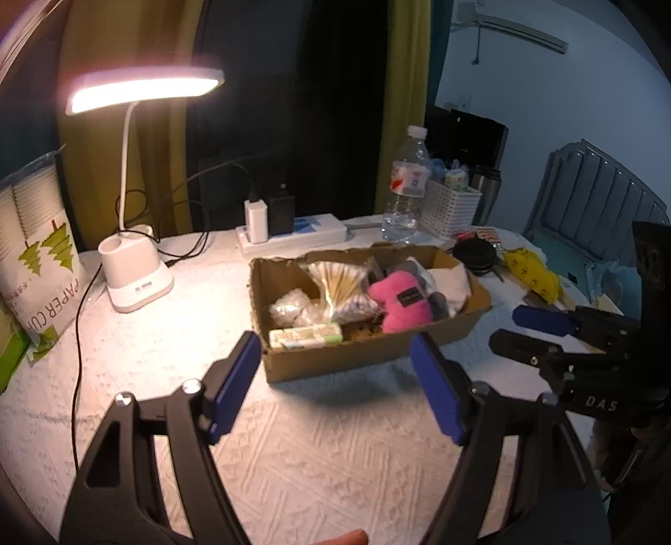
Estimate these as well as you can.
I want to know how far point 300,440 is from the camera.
about 18.6 centimeters

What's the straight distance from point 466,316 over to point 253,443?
about 24.4 centimeters

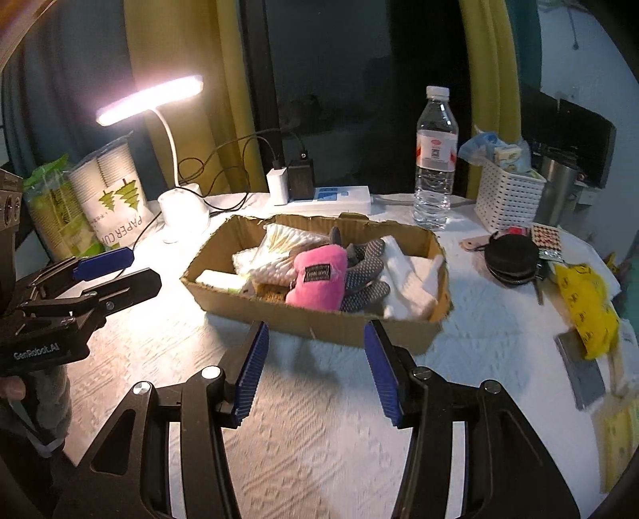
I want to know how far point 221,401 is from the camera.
about 6.7 centimeters

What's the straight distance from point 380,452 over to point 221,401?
about 15.9 centimeters

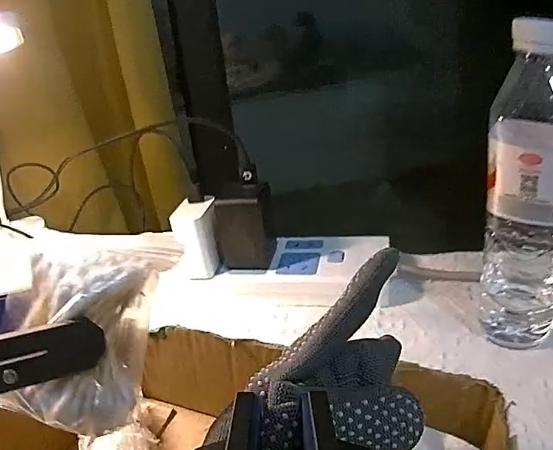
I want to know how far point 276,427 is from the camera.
about 11.3 centimeters

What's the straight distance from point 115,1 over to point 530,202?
about 48.3 centimeters

